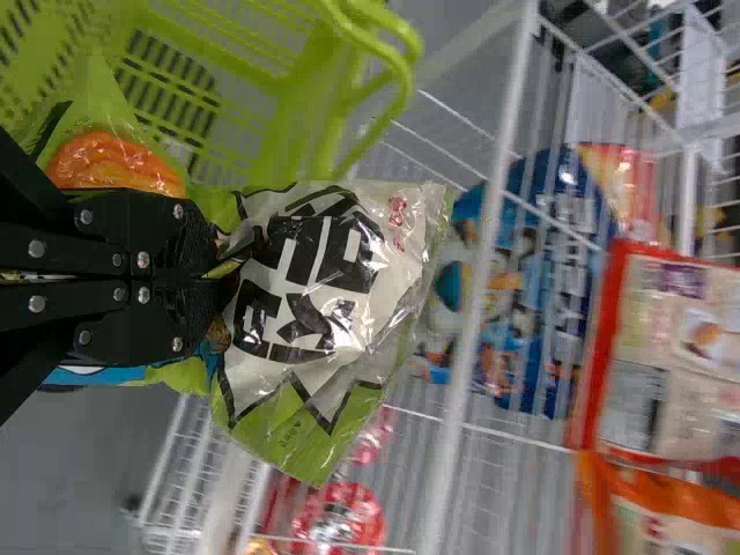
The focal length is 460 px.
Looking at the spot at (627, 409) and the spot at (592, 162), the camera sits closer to the spot at (627, 409).
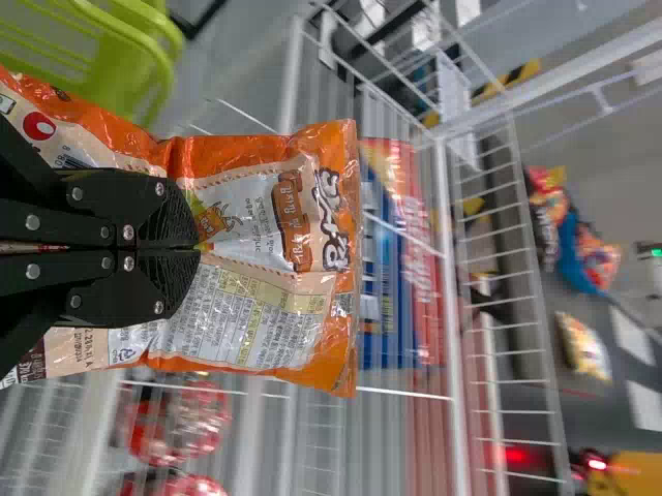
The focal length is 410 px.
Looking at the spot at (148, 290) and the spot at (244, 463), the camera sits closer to the spot at (148, 290).
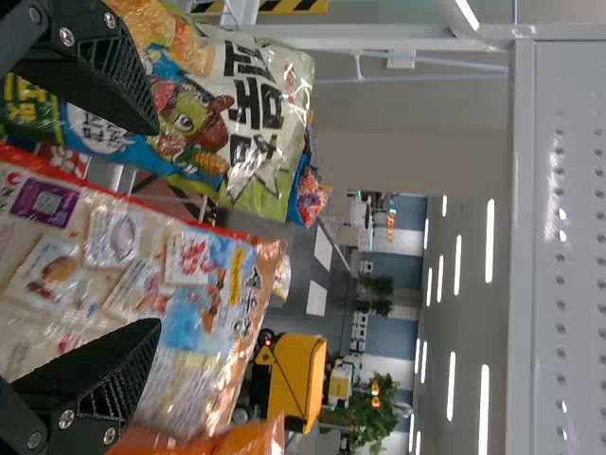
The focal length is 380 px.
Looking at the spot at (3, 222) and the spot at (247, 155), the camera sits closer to the spot at (3, 222).
